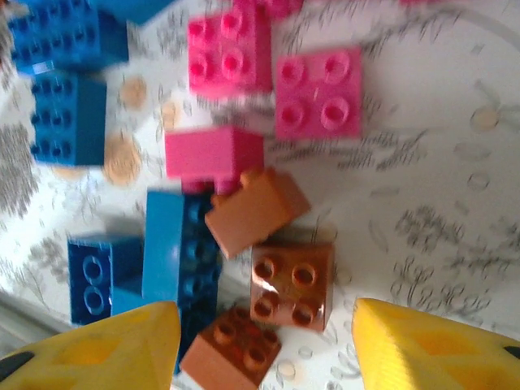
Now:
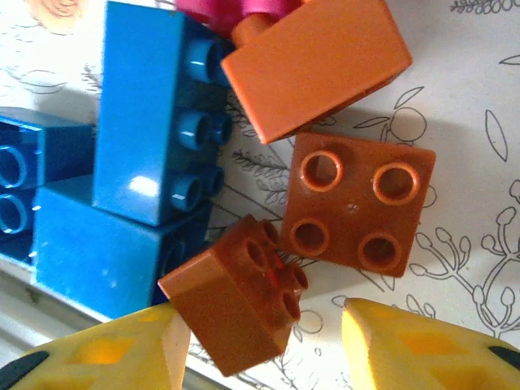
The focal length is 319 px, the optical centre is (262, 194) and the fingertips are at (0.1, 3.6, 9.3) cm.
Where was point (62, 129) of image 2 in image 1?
[123, 244]
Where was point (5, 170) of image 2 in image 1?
[91, 271]
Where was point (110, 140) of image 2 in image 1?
[150, 255]
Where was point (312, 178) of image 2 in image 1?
[260, 275]
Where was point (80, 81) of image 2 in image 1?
[133, 211]
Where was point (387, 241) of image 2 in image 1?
[306, 310]
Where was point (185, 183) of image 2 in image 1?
[191, 281]
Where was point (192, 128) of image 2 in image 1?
[193, 249]
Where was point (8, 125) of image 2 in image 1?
[92, 247]
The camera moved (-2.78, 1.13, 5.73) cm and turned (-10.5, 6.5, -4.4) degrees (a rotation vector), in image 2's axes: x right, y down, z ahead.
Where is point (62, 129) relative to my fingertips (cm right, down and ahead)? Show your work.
Same point in image 1: (123, 244)
Lens distortion: small
With the camera's turn undone = (123, 244) rotated by (10.5, -6.5, 4.4) degrees = (78, 174)
Parallax in y = 174 - 129 = 45 px
Pixels from centre = 174 - 194 = -20 px
Depth = (focal length * move down - pixels from centre * move ahead) / parallax = (319 * 1.13 - (-20) * 5.73) / 45 = (360.47 - (-114.6)) / 45 = 475.07 / 45 = 10.6 cm
Right of the camera = (x - centre x) * depth / focal length = (62 - 262) * 10.6 / 319 = -6.6 cm
Down from the camera = (y - centre y) * depth / focal length = (129 - 194) * 10.6 / 319 = -2.2 cm
Offset = (right, down, depth) - fingertips = (-6.6, -2.2, 10.6) - (0.1, 3.6, 9.3) = (-6.7, -5.8, 1.3) cm
Would the fingertips close on that exact spot? no
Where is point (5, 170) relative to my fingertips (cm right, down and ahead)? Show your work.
Same point in image 1: (91, 271)
Lens distortion: small
With the camera's turn undone = (91, 271) rotated by (10.5, -6.5, 4.4) degrees = (43, 199)
Parallax in x = 43 - 5 = 38 px
Pixels from centre = 43 - 262 = -219 px
Depth = (focal length * move right - pixels from centre * move ahead) / parallax = (319 * (-2.78) - (-219) * 5.73) / 38 = (-886.82 - (-1254.87)) / 38 = 368.05 / 38 = 9.7 cm
Right of the camera = (x - centre x) * depth / focal length = (5 - 262) * 9.7 / 319 = -7.8 cm
Down from the camera = (y - centre y) * depth / focal length = (170 - 194) * 9.7 / 319 = -0.7 cm
Offset = (right, down, depth) - fingertips = (-7.8, -0.7, 9.7) - (0.1, 3.6, 9.3) = (-7.9, -4.3, 0.4) cm
Would the fingertips close on that exact spot? no
